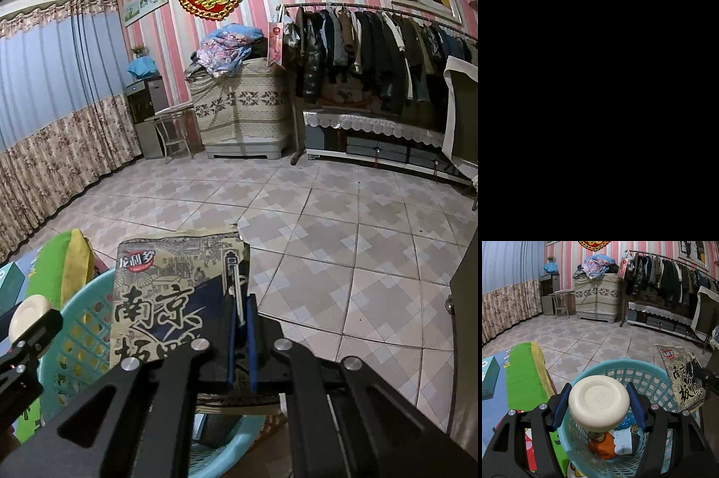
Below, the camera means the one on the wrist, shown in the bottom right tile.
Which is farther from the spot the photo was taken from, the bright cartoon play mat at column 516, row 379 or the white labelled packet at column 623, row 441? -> The white labelled packet is further away.
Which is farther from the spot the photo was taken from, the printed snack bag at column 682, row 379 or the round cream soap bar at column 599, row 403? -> The printed snack bag is further away.
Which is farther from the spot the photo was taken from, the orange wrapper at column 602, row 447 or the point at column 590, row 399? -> The orange wrapper at column 602, row 447 is further away.
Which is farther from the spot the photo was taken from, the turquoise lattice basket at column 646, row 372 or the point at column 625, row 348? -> The point at column 625, row 348 is further away.
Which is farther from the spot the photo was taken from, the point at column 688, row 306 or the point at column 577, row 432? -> The point at column 688, row 306 is further away.
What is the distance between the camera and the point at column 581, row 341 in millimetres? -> 1333 mm, roughly.
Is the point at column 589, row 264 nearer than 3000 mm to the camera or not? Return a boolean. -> True
